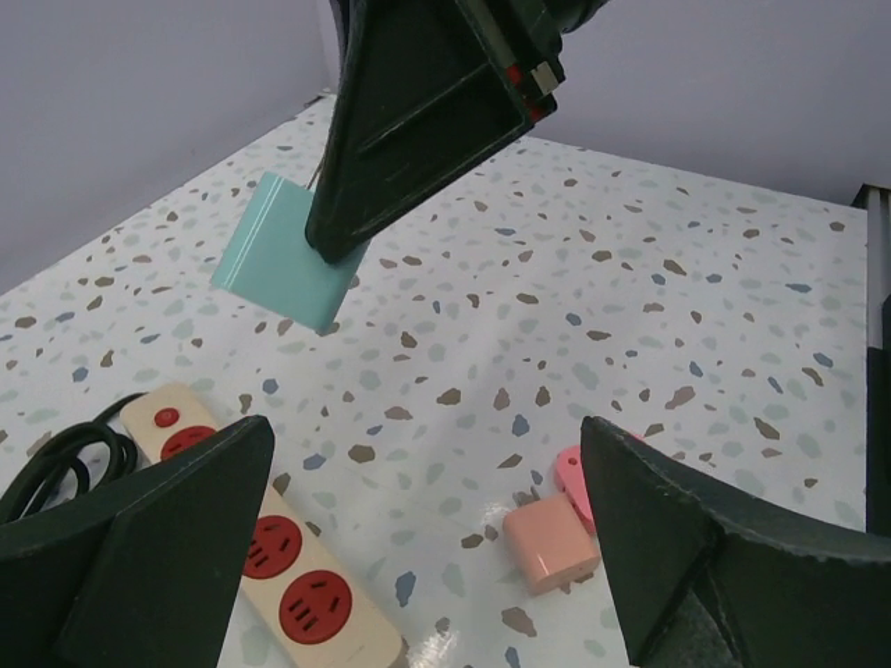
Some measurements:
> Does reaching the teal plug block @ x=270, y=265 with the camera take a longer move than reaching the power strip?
No
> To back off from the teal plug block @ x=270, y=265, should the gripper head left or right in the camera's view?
Right
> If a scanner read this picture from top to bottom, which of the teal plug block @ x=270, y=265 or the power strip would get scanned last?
The power strip
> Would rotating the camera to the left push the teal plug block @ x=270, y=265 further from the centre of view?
No
